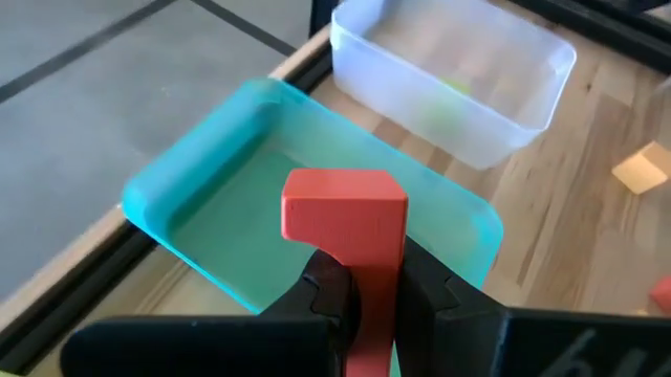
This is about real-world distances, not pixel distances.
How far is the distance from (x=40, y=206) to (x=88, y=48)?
2.555 ft

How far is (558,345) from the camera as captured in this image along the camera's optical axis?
0.037 meters

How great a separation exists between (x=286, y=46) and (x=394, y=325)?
172.4 centimetres

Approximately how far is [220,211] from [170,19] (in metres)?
1.759

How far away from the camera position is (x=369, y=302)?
0.084m

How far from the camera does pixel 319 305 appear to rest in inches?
2.46

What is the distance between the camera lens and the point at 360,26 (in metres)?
0.327

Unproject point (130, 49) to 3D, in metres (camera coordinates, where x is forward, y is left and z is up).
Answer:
(1.484, 0.915, 0.627)

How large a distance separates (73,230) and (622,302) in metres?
1.312

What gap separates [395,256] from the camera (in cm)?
8.0

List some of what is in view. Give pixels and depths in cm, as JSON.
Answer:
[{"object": "red block", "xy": [346, 214], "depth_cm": 7.6}]

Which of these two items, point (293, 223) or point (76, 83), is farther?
point (76, 83)

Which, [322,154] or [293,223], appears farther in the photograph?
[322,154]

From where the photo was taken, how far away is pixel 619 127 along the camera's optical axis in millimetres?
348

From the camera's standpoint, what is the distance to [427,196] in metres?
0.231

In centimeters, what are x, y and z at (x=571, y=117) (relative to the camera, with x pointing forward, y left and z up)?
(34.6, -24.1, 7.6)

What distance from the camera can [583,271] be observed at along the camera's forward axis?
262mm

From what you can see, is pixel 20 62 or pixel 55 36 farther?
pixel 55 36
